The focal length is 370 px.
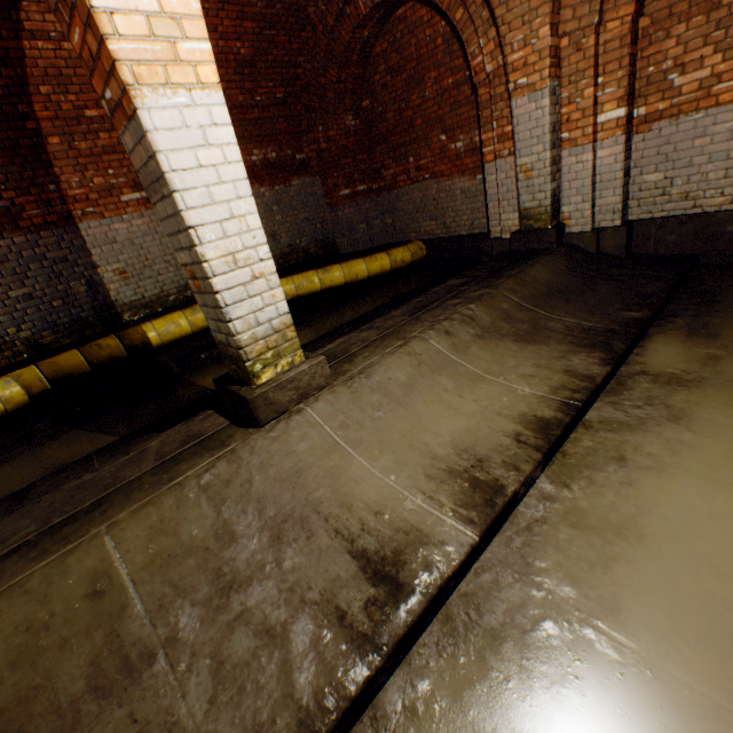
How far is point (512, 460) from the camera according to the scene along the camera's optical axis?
2102mm

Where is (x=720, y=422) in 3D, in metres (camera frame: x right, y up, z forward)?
(2.10, -0.33, 2.17)

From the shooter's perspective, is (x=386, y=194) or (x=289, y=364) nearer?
(x=289, y=364)

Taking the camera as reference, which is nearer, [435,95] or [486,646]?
[486,646]

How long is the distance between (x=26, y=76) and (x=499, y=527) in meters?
7.18

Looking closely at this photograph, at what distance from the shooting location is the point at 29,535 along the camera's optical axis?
6.43ft

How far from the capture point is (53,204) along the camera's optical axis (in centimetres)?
526

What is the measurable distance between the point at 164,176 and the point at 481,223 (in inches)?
230

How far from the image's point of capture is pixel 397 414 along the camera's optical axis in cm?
255

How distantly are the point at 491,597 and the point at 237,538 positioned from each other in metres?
1.24

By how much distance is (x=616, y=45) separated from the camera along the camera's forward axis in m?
3.96

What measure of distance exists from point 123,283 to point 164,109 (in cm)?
512

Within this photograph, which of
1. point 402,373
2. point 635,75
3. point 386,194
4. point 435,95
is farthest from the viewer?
point 386,194

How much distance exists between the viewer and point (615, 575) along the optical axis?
5.10ft

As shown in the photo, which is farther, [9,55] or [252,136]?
[252,136]

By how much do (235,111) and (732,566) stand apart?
825 cm

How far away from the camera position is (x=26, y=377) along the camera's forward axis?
4512 mm

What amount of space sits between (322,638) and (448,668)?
1.64ft

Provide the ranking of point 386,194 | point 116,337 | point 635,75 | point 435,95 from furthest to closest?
1. point 386,194
2. point 435,95
3. point 116,337
4. point 635,75

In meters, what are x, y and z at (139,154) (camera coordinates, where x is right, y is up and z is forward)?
(-1.25, 1.17, 2.01)

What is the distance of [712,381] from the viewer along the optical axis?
8.20 ft

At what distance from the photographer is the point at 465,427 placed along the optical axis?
2416mm

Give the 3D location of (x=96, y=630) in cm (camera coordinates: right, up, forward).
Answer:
(-115, -112, 156)
